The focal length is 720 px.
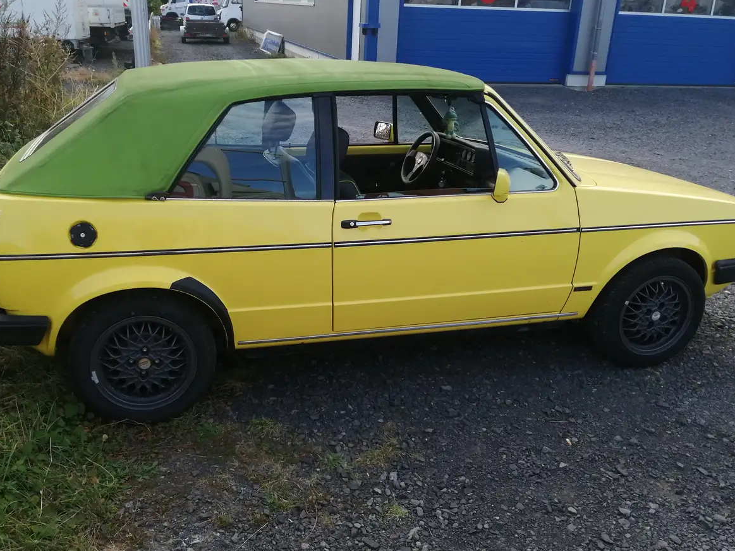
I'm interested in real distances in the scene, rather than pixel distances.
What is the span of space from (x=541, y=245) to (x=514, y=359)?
868mm

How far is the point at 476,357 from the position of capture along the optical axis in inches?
178

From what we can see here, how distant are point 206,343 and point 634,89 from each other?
51.5 ft

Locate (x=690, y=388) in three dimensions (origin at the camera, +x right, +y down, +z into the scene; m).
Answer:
(1.88, 0.66, 4.27)

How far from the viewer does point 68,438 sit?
133 inches

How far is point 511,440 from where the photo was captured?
146 inches

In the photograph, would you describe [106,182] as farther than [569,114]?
No

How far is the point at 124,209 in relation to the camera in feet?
11.0

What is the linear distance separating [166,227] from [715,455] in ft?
9.60

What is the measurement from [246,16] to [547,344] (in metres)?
31.3

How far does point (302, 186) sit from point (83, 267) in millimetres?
1126

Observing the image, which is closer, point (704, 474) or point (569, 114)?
point (704, 474)

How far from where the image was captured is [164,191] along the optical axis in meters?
3.40

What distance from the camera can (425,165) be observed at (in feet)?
14.6

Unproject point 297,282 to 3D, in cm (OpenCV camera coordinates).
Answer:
(-36, 4, 364)

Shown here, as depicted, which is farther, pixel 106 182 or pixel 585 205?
pixel 585 205

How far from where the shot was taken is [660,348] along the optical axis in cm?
446

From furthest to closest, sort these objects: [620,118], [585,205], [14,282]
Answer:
1. [620,118]
2. [585,205]
3. [14,282]

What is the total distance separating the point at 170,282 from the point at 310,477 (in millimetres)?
1135

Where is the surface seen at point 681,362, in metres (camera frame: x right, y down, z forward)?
(1.95, 0.54, 4.56)

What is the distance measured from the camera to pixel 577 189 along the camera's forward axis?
4.06m

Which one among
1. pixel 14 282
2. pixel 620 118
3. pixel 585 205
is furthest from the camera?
pixel 620 118

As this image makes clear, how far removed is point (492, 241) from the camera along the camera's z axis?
3.90 m
